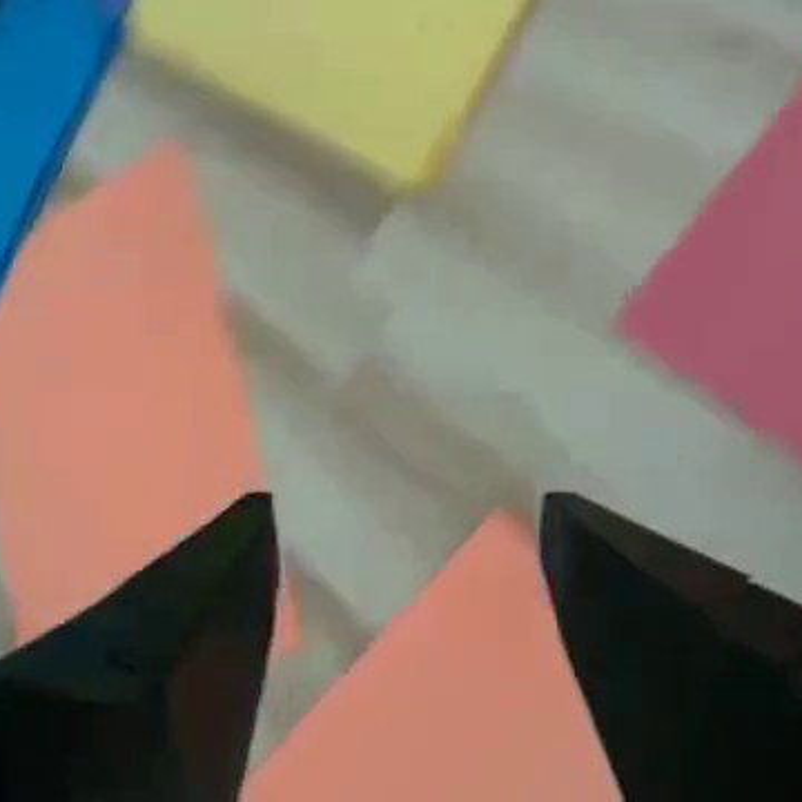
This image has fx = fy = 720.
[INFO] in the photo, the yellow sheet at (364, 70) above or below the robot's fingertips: above
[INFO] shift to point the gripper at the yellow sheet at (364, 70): 0.6 cm to the left / 8.7 cm up
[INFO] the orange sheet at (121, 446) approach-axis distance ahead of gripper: 30.8 cm
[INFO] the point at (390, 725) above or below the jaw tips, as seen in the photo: below
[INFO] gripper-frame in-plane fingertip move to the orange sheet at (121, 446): 15.4 cm to the left / 12.2 cm down
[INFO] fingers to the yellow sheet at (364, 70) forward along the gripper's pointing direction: 30.4 cm
